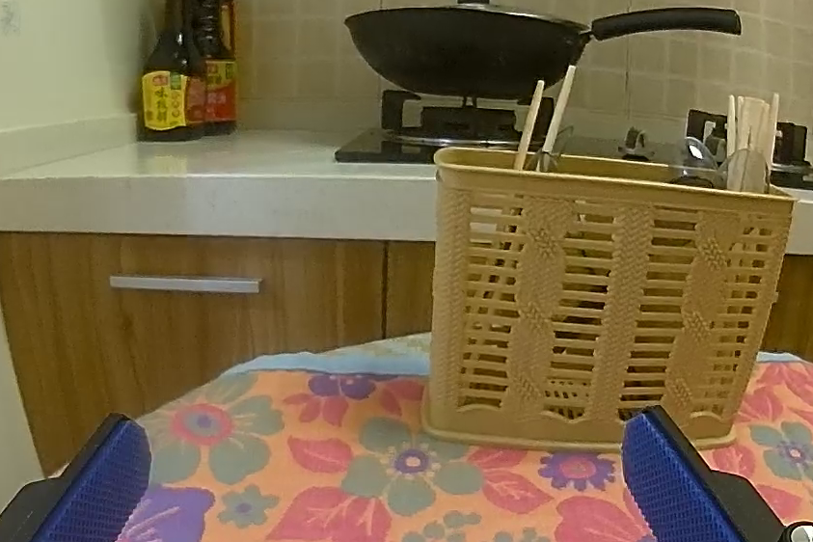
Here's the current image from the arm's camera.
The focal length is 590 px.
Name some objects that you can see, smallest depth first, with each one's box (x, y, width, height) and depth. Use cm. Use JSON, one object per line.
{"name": "beige plastic basket", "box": [424, 148, 370, 302], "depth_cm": 27.5}
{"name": "gas stove", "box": [335, 90, 218, 74], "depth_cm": 75.5}

